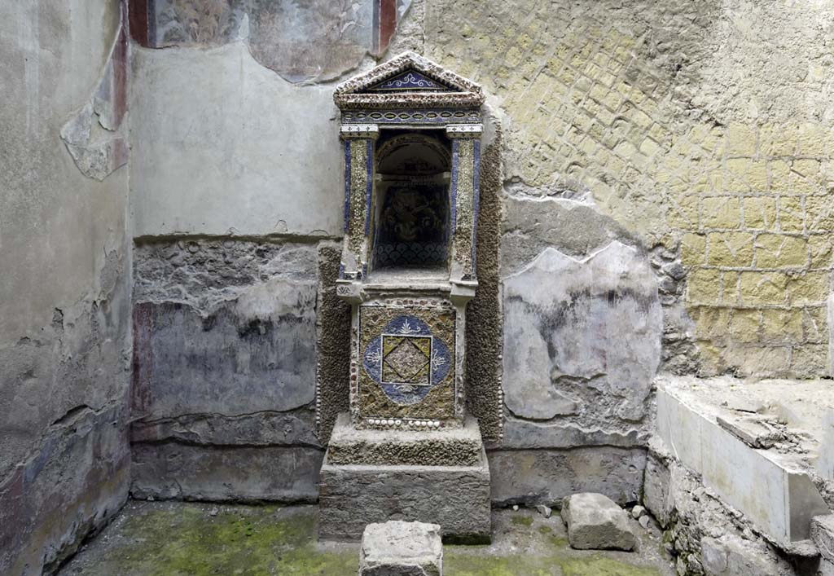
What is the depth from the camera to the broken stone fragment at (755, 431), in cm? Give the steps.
Opposite edges: (717, 423), (785, 432)
Real span across the line of sight ~ 24.5 cm
Span in the image = sqrt((785 - 717)**2 + (432 - 423)**2) = 69 px
Focal length ~ 630 px
Distance = focal length * real span / span in the image = 630 * 24.5 / 69 = 223.7 cm
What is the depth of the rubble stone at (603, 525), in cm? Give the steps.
Opposite edges: (561, 518), (629, 518)
Real span across the line of sight ~ 29.6 cm
Span in the image = 629 - 561 = 68 px
Distance = focal length * real span / span in the image = 630 * 29.6 / 68 = 274.2 cm
